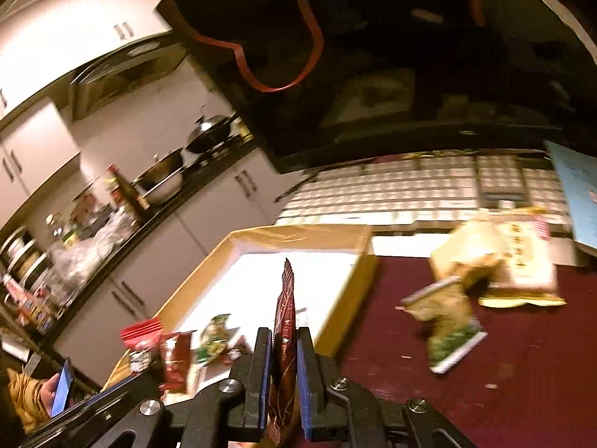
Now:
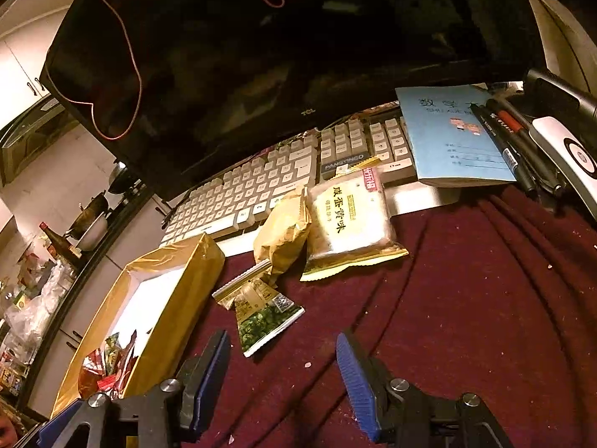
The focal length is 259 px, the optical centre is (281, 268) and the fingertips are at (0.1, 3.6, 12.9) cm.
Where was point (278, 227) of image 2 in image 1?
[473, 248]
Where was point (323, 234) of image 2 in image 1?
[505, 266]
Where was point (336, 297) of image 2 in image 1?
[510, 328]
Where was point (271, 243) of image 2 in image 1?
[467, 262]
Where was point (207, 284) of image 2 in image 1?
[365, 280]
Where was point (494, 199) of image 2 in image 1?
out of view
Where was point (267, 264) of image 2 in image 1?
[458, 281]
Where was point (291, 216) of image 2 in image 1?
[487, 242]
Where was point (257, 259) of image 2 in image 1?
[444, 272]
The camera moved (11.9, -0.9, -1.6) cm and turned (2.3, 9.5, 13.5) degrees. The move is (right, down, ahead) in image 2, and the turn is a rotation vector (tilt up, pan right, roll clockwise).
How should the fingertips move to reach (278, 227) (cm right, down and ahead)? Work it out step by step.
Same point in image 1: (473, 248)
Lens distortion: too large to triangulate
Depth: about 20.0 cm
Right of the camera = (x - centre x) * depth / focal length = (278 - 281) * 20.0 / 259 = -0.2 cm
Down from the camera = (y - centre y) * depth / focal length = (227 - 268) * 20.0 / 259 = -3.2 cm
From the fingertips = (right, down, depth) - fingertips = (-0.2, -3.2, 20.0) - (0.1, 3.6, 12.9) = (-0.3, -6.8, 7.1) cm
Is that point where the fingertips would close? no
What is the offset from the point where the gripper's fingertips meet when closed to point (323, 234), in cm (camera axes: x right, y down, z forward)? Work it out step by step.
Same point in image 1: (505, 266)
Lens distortion: too large to triangulate
Depth: about 19.6 cm
Right of the camera = (x - centre x) * depth / focal length = (323 - 281) * 19.6 / 259 = 3.2 cm
Down from the camera = (y - centre y) * depth / focal length = (234 - 268) * 19.6 / 259 = -2.6 cm
From the fingertips = (right, down, depth) - fingertips = (3.2, -2.6, 19.6) - (0.1, 3.6, 12.9) = (3.1, -6.2, 6.7) cm
Is that point where the fingertips would close? no
